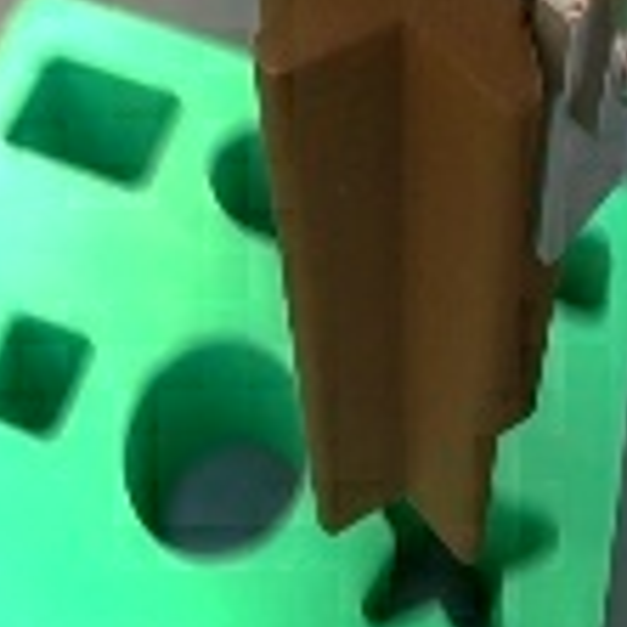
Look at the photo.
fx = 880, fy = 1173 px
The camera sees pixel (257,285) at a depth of 27.5 centimetres.
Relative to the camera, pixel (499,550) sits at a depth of 25.9 centimetres.
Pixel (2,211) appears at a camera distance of 29.0 centimetres.
